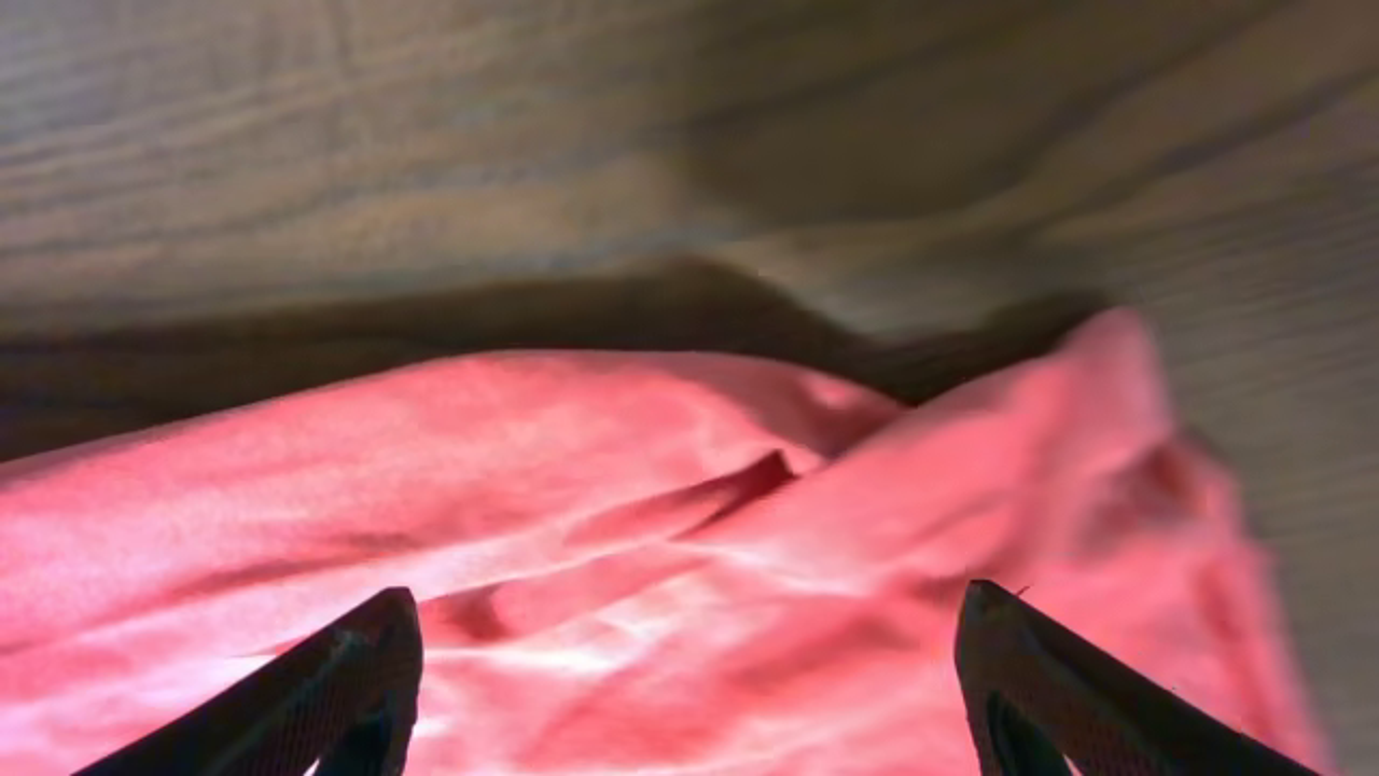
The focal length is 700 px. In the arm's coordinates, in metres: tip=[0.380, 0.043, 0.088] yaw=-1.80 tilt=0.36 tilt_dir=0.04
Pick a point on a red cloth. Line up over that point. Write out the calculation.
Red cloth: pixel (681, 531)
Going straight down, the gripper lands at: (717, 497)
Offset right in the image ≈ -0.008 m
Offset up in the image ≈ -0.009 m
Image right, in the arm's axes = (cos(yaw), sin(yaw)) = (cos(-1.80), sin(-1.80)) = (-0.227, -0.974)
Image up, in the arm's axes = (-sin(yaw), cos(yaw)) = (0.974, -0.227)
Move = offset right * image right + offset up * image up = -0.008 * (-0.227, -0.974) + (-0.009) * (0.974, -0.227) = (-0.007, 0.010) m
Goal = tip + move = (0.380, 0.043) + (-0.007, 0.010) = (0.373, 0.053) m
Length of the move = sqrt((-0.007)^2 + 0.010^2) = 0.012 m
Already lined up (within 0.02 m)? 0.012 < 0.02, so yes
